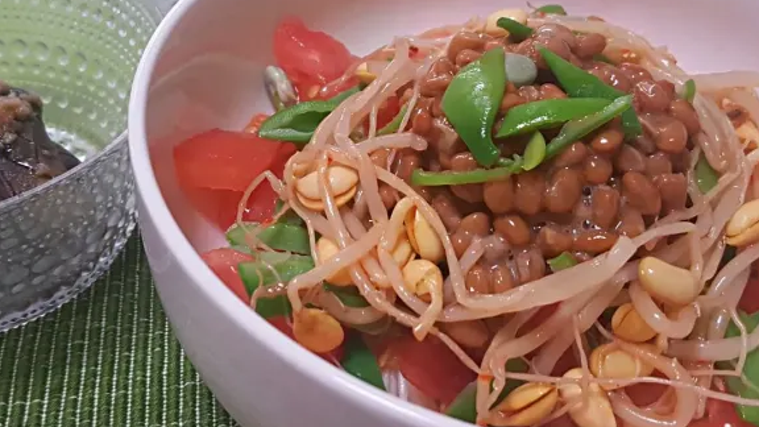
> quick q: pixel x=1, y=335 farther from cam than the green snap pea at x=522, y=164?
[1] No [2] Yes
2
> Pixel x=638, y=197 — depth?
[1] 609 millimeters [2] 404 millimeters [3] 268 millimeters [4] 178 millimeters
3
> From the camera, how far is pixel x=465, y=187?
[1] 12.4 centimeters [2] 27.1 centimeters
2
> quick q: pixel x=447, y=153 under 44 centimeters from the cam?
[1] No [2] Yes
2
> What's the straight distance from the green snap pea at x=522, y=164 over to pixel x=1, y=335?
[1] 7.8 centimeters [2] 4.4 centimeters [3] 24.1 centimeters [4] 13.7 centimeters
4
